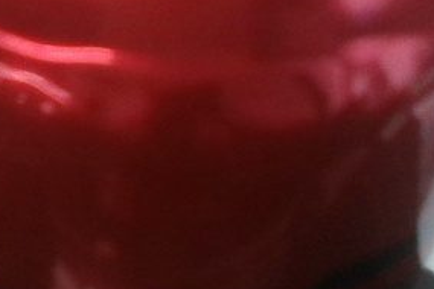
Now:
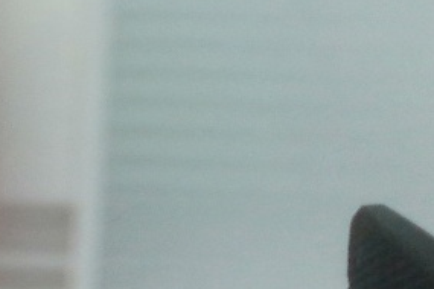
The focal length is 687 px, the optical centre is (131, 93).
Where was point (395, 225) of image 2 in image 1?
on the gripper
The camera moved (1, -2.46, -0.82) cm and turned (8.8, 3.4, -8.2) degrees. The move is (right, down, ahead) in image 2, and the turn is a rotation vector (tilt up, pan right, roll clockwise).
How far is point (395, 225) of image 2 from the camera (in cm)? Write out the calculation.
In image 1: it moves with the camera, so can't triangulate
Depth ≈ 10.5 cm
